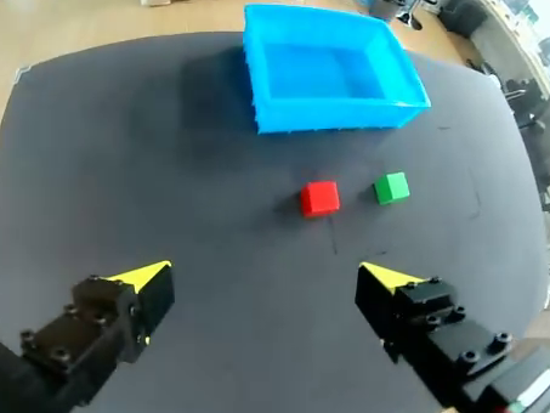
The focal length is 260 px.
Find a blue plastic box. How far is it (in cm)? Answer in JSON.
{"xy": [329, 69], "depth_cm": 35.0}
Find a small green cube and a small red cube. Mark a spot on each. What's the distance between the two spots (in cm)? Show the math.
Small green cube: pixel (391, 188), depth ≈ 27.0 cm
Small red cube: pixel (318, 194), depth ≈ 25.4 cm
Difference across the image ≈ 9.3 cm
Depth difference = 27.0 - 25.4 = 1.6 cm
Straight-line distance = sqrt(difference across the image^2 + depth difference^2) = sqrt(9.3^2 + 1.6^2) = 9.4 cm
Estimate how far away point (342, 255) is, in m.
0.26
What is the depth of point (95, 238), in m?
0.23
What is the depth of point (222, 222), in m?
0.26
